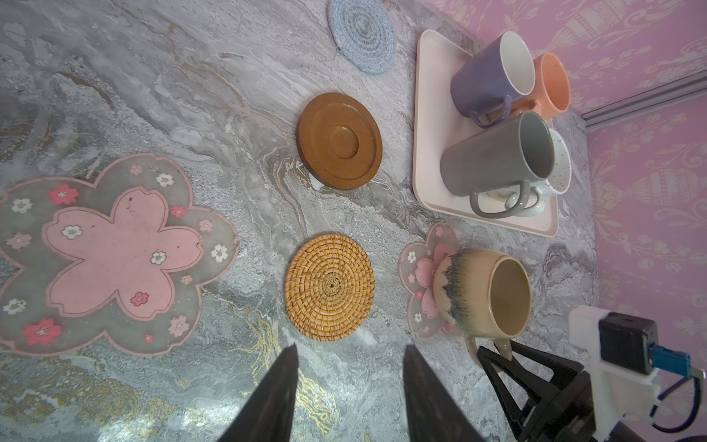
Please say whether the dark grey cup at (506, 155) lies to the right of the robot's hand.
yes
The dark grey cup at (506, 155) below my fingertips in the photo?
no
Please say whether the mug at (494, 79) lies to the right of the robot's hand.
yes
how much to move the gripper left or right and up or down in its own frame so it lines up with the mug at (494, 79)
right 20.6 cm, then up 9.3 cm
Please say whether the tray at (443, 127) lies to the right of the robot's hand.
yes
